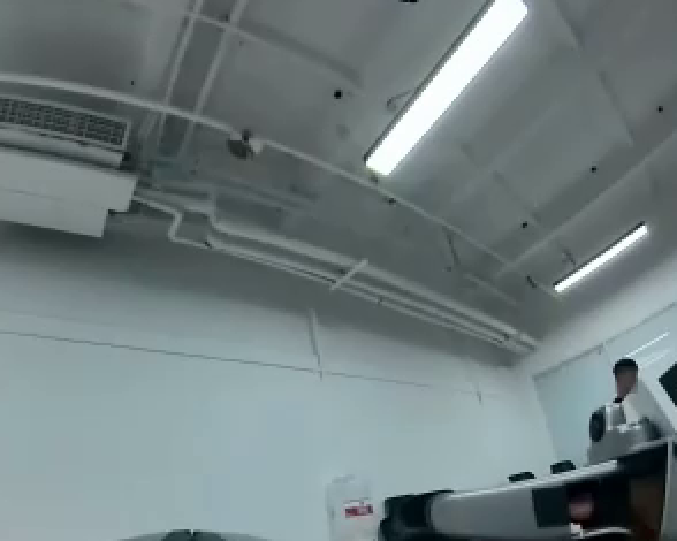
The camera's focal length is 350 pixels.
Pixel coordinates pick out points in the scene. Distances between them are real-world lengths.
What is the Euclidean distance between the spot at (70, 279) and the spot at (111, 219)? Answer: Looks like 0.50m.
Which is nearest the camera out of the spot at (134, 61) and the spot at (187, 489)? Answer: The spot at (187, 489) is closer.
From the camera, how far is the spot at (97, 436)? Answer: Approximately 1.38m.
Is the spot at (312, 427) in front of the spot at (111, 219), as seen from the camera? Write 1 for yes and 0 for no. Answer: 0
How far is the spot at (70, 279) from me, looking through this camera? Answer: It's 1.84m away.
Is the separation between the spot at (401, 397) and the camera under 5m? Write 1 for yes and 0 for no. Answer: 1
